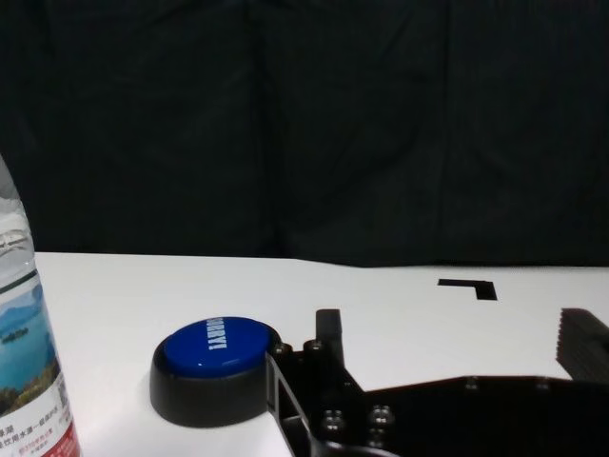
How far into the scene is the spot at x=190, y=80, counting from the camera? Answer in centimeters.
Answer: 54.1
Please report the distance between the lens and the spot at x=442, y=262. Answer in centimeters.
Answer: 54.4
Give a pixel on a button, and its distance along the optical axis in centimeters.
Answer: x=220, y=366, 32.8 centimeters
